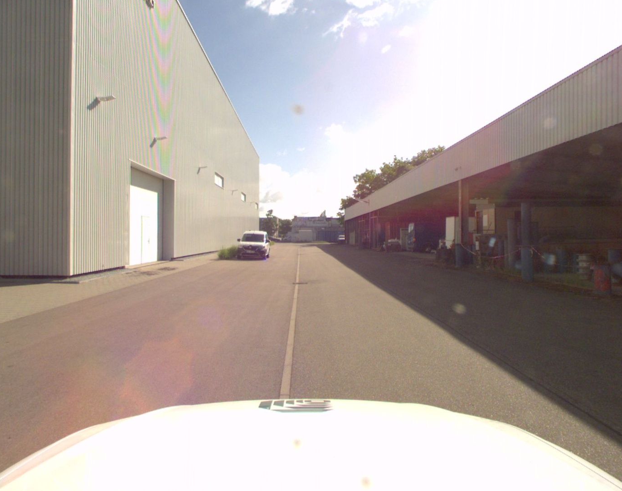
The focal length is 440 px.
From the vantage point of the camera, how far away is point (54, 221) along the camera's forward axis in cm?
1287

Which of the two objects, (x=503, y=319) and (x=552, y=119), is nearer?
(x=503, y=319)

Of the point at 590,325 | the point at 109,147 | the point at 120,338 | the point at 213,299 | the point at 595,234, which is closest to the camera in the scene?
the point at 120,338

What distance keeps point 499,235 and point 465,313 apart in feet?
40.2

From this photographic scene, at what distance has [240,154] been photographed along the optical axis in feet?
162

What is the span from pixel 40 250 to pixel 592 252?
18.4m

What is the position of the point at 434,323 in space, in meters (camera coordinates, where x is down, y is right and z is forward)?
(1.27, 2.04, 7.49)

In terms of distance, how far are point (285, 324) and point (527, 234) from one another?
12.1 meters

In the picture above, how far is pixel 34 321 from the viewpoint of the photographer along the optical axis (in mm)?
7124

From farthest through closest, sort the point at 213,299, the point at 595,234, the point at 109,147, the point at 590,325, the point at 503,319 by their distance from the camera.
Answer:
the point at 595,234, the point at 109,147, the point at 213,299, the point at 503,319, the point at 590,325

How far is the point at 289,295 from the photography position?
11.7 meters

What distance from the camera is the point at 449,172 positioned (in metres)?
21.8

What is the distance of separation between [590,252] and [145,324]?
12598 millimetres

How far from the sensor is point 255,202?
2637 inches

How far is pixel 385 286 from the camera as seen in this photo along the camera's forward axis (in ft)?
41.9

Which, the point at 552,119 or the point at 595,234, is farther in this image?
the point at 595,234

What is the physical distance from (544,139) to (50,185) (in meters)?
15.0

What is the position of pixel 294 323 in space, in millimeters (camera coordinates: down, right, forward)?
(1360, -307, 7795)

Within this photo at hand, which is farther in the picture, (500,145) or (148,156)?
(148,156)

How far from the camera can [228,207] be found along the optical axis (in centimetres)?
4193

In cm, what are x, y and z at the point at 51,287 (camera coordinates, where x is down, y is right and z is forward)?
(113, -713, 1170)

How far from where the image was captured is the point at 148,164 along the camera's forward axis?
19.6m

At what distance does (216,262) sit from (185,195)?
16.5 feet
